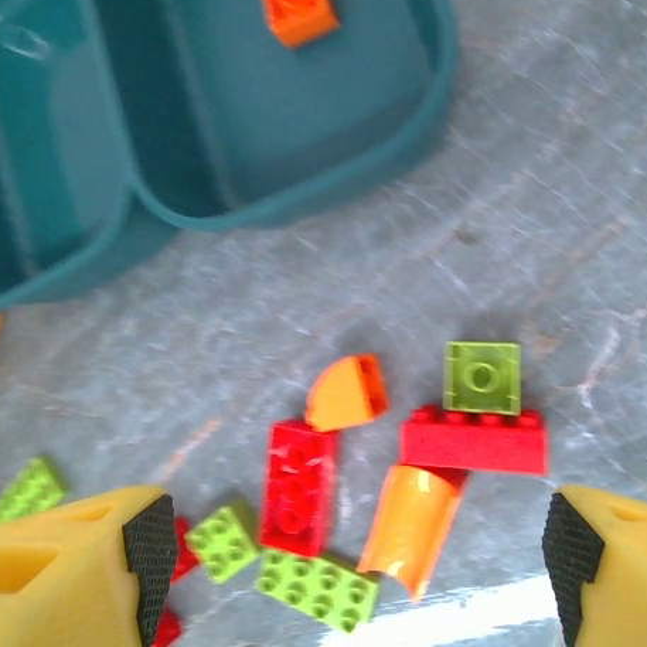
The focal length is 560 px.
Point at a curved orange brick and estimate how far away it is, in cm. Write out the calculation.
Position in the image: (418, 501)
Opposite edges: (377, 515), (445, 538)
Size in pixels = √((445 - 377)² + (538 - 515)²) = 72 px
Physical size ≈ 3.3 cm
Depth = focal length × physical size / size in pixels = 560 × 3.3 / 72 = 25.7 cm
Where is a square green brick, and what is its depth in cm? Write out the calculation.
Position in the image: (482, 370)
Opposite edges: (445, 378), (520, 378)
Size in pixels = 520 - 445 = 75 px
Physical size ≈ 3.4 cm
Depth = focal length × physical size / size in pixels = 560 × 3.4 / 75 = 25.4 cm
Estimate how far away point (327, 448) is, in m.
0.278
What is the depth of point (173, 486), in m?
0.332
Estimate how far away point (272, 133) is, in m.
0.314
